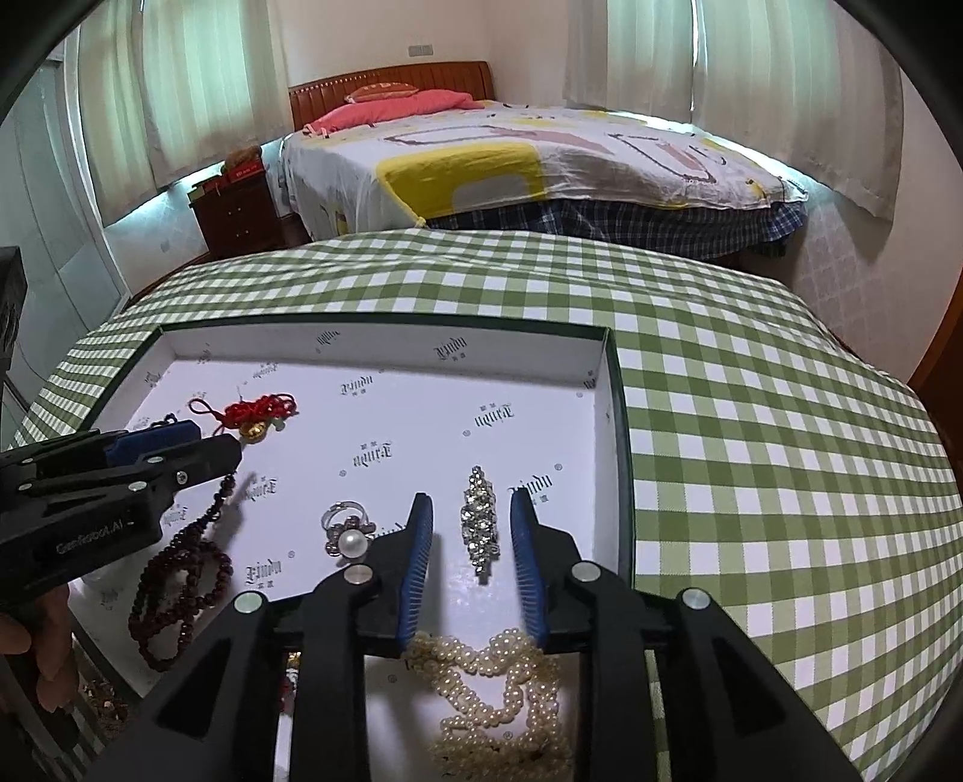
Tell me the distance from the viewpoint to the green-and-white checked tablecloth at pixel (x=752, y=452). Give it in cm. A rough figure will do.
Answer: It's roughly 15 centimetres from the lens.
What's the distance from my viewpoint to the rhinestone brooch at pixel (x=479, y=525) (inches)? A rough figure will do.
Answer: Roughly 5 inches.
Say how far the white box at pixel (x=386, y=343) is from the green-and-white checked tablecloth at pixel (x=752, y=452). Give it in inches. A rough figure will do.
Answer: Roughly 8 inches.
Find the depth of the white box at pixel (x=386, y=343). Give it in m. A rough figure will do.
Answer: 0.19 metres from the camera.
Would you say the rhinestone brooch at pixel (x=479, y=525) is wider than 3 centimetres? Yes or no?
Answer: No
